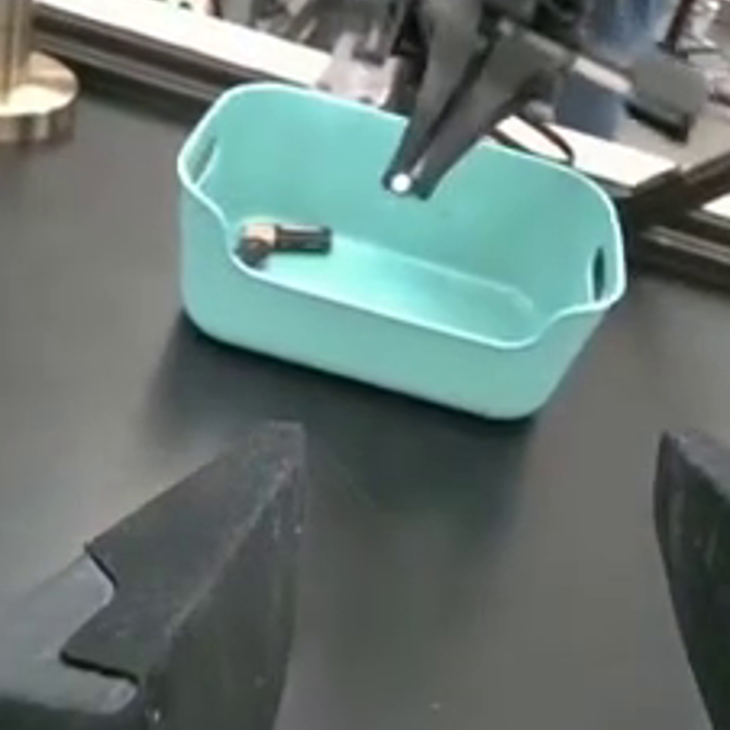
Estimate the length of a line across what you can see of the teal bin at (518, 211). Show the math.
Actual size ≈ 21.2 cm
Edge pixels: (183, 193), (605, 312)
Size in the image = √((605 − 183)² + (312 − 193)²) = 438 px
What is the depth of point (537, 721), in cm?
39.7
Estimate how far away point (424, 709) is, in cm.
38.8
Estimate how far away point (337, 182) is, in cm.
64.2
